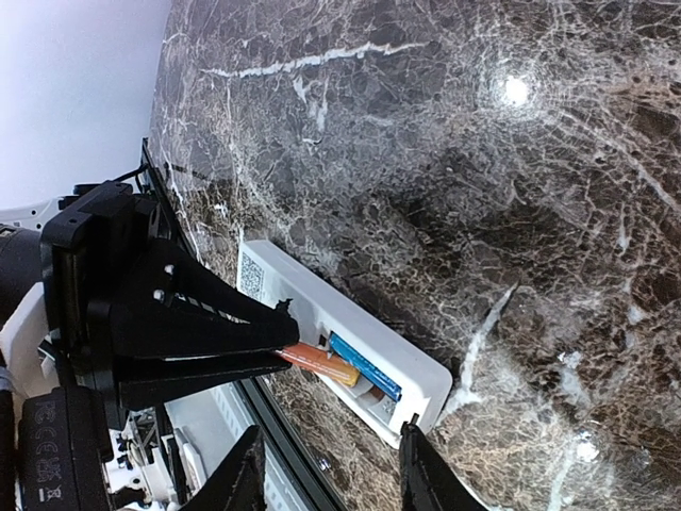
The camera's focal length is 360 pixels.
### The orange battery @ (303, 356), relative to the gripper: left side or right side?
left

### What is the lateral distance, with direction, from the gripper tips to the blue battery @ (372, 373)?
right by 1.6 centimeters

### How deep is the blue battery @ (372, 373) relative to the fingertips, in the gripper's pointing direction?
4.4 centimeters

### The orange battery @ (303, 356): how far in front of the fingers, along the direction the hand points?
5.9 centimeters

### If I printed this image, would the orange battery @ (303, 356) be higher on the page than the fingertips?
yes

